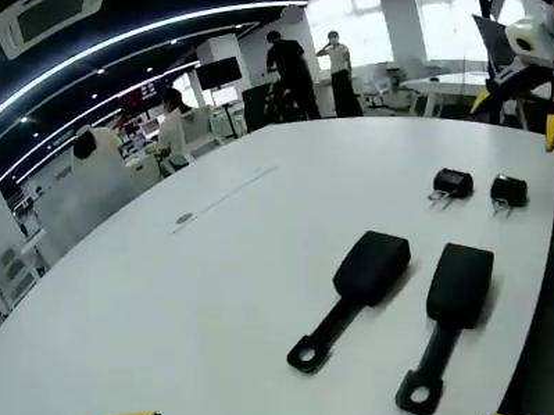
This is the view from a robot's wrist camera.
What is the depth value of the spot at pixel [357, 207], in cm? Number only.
40.6
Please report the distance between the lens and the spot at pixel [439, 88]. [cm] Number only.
188.5
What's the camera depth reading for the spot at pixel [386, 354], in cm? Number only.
19.5
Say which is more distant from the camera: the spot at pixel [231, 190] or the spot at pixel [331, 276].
spot at pixel [231, 190]
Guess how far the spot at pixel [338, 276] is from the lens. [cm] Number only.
25.8
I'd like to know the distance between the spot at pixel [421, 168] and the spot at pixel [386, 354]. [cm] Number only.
36.5
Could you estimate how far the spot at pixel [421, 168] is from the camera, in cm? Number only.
46.3
